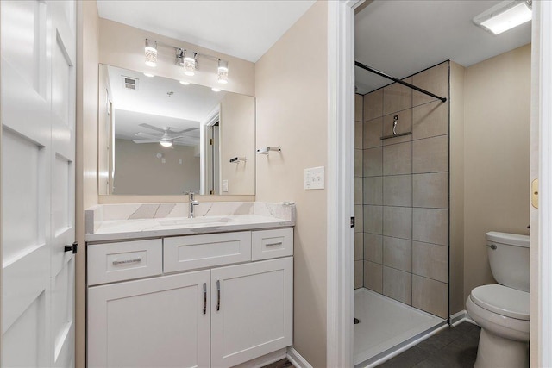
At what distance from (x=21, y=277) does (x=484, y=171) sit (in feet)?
9.27

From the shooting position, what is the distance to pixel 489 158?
2.15 m

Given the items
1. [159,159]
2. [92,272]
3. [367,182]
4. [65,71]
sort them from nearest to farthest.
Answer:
[65,71], [92,272], [159,159], [367,182]

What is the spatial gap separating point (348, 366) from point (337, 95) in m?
1.45

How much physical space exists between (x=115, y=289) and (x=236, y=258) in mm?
606

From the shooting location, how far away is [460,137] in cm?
226

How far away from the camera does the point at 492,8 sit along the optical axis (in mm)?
1539

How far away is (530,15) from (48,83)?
247 centimetres

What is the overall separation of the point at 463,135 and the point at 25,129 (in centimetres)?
282

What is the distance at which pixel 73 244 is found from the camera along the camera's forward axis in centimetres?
102

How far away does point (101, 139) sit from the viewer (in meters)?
1.67

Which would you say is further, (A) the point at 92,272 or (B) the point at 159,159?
(B) the point at 159,159

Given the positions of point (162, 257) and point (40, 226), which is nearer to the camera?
point (40, 226)

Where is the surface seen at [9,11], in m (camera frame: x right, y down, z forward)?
(-0.50, -0.32, 0.48)

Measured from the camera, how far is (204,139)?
211cm

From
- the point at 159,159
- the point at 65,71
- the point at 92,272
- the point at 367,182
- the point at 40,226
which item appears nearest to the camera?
the point at 40,226

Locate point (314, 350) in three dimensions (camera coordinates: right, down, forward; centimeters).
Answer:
(23, 98, 152)

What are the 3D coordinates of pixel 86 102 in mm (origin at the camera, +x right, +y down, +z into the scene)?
(-926, -401, 1264)

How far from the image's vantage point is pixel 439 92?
88.7 inches

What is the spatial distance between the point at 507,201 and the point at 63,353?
287cm

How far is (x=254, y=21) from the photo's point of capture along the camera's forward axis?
1.75 m

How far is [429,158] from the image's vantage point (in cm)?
231

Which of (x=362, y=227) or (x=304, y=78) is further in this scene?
(x=362, y=227)
